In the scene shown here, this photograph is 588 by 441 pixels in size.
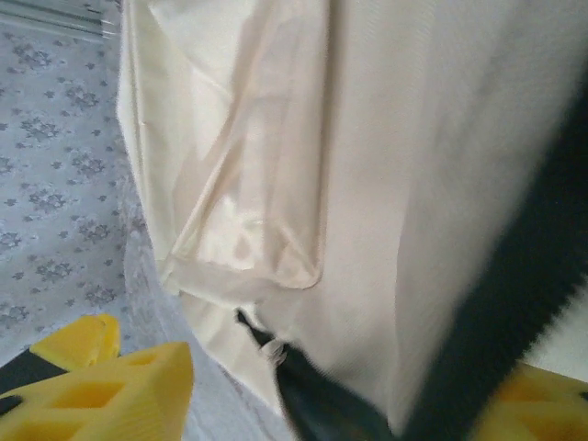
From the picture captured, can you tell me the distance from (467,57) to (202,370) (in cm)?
38.7

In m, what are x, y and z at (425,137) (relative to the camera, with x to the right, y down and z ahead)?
(0.052, -0.034, 0.143)

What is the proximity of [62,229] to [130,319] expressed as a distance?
18.6 centimetres

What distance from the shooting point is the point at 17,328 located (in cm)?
55.1

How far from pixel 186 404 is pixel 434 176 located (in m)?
0.115

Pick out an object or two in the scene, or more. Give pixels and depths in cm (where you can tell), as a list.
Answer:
- student bag (386,184): 15.6 cm
- black strap (514,303)

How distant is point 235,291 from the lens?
24.3cm

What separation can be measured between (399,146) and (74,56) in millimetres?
658

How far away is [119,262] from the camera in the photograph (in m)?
0.644

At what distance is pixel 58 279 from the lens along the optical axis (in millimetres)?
585

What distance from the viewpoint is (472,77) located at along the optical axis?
12.4 centimetres

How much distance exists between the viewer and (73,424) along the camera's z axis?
5.8 centimetres

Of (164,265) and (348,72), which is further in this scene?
(164,265)

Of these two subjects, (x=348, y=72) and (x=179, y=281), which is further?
(x=179, y=281)

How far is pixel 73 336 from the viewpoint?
8.96 inches

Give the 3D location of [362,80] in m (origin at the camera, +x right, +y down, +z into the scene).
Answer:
(0.030, -0.062, 0.159)

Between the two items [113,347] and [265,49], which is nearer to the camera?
[265,49]

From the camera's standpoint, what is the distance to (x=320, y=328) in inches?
7.79
